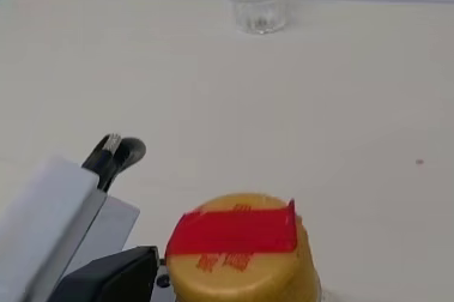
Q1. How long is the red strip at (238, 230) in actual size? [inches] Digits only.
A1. 1.0

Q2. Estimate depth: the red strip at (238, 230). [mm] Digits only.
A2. 93

